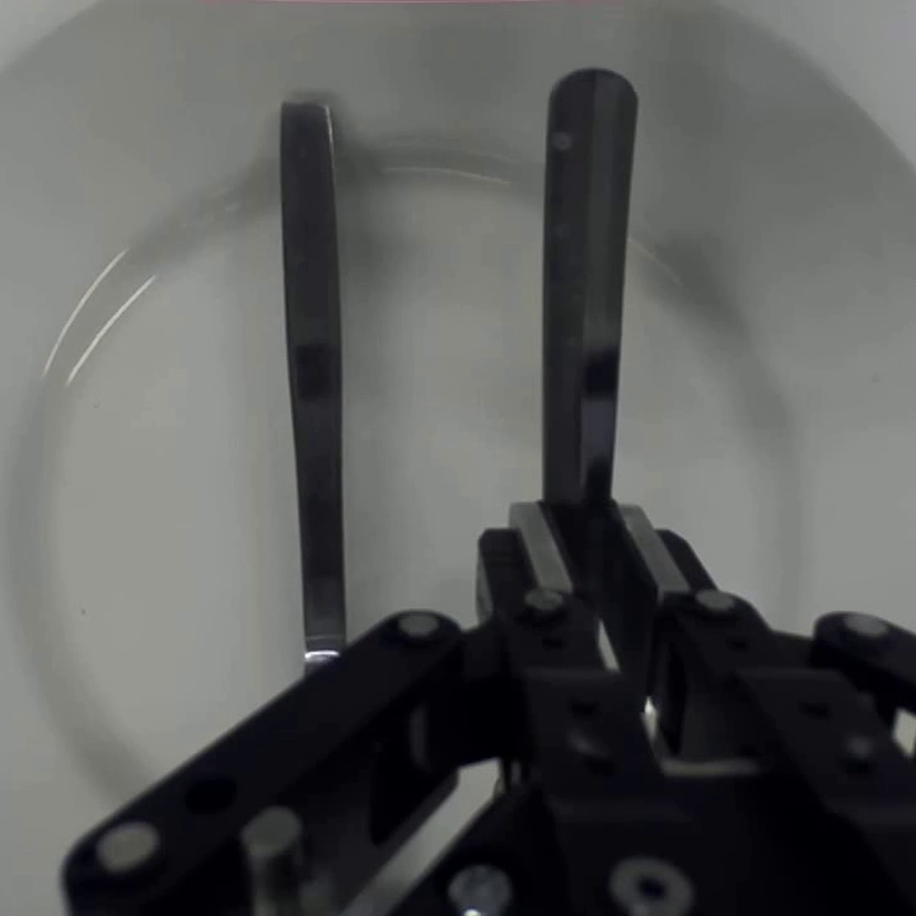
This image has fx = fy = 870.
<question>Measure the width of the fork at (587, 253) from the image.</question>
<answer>0.6 inches.</answer>
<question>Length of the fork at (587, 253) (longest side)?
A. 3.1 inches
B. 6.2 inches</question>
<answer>A</answer>
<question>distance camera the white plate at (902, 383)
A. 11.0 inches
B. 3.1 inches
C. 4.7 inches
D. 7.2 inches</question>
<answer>D</answer>
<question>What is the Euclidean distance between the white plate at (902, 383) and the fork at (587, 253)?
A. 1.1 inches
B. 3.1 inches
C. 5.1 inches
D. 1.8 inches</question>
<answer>B</answer>
